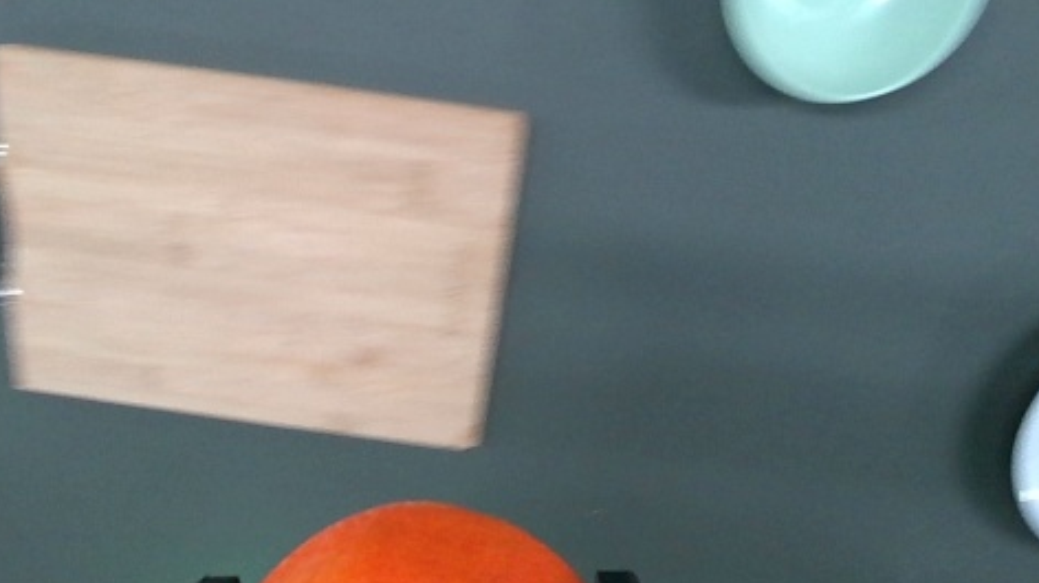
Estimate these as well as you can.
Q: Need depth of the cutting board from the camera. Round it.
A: 56 centimetres
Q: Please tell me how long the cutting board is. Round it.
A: 34 centimetres
